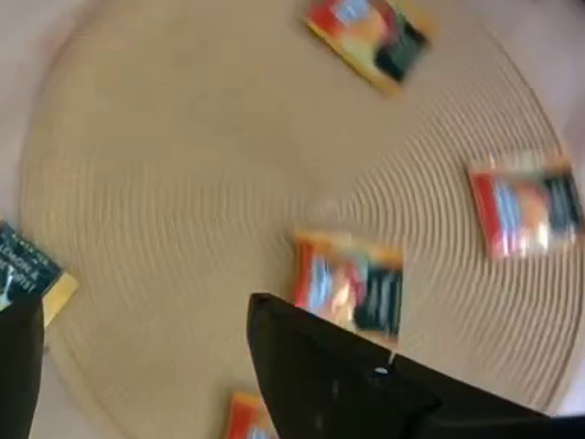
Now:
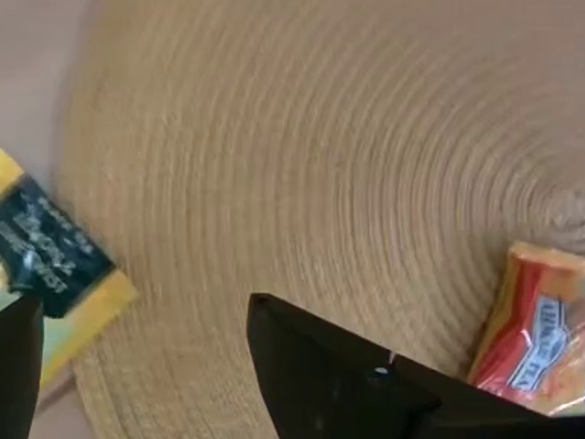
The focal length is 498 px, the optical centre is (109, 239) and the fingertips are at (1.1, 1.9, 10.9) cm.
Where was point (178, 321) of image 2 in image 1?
[106, 300]
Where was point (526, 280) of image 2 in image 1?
[305, 250]
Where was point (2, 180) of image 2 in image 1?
out of view
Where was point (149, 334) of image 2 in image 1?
[89, 311]
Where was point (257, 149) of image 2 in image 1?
[142, 193]
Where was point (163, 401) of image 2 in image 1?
[105, 354]
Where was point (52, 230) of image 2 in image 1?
[22, 253]
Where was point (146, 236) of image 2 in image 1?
[80, 250]
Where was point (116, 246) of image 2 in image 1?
[62, 259]
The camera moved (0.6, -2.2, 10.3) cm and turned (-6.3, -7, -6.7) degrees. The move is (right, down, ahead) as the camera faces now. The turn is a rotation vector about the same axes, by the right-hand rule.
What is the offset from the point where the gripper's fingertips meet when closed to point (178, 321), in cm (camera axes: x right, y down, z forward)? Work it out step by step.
In image 1: (106, 300)
Lens distortion: small
Corrected for the turn = (106, 300) rotated by (6.3, 7, 6.7) degrees = (163, 248)
Parallax in y = 248 - 321 = -73 px
Pixels from centre = 248 - 239 = 9 px
Depth = (focal length * move down - pixels from centre * move ahead) / parallax = (498 * (-2.2) - 9 * 10.3) / (-73) = (-1095.6 - 92.7) / (-73) = -1188.3 / (-73) = 16.3 cm
Right of the camera = (x - centre x) * depth / focal length = (178 - 109) * 16.3 / 498 = 2.3 cm
Down from the camera = (y - centre y) * depth / focal length = (321 - 239) * 16.3 / 498 = 2.7 cm
Offset = (right, down, depth) - fingertips = (2.3, 2.7, 16.3) - (1.1, 1.9, 10.9) = (1.2, 0.8, 5.4) cm
Would closing now pinch that exact spot? no
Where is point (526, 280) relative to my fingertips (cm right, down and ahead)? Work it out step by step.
In image 1: (305, 250)
Lens distortion: small
Corrected for the turn = (305, 250) rotated by (6.3, 7, 6.7) degrees = (380, 222)
Parallax in x = 380 - 526 = -146 px
Pixels from centre = 380 - 109 = 271 px
Depth = (focal length * move right - pixels from centre * move ahead) / parallax = (498 * 0.6 - 271 * 10.3) / (-146) = (298.8 - 2791.3) / (-146) = -2492.5 / (-146) = 17.1 cm
Right of the camera ≈ 14.5 cm
Down from the camera ≈ 1.4 cm
Offset = (right, down, depth) - fingertips = (14.5, 1.4, 17.1) - (1.1, 1.9, 10.9) = (13.4, -0.5, 6.2) cm
Would closing now pinch that exact spot? no
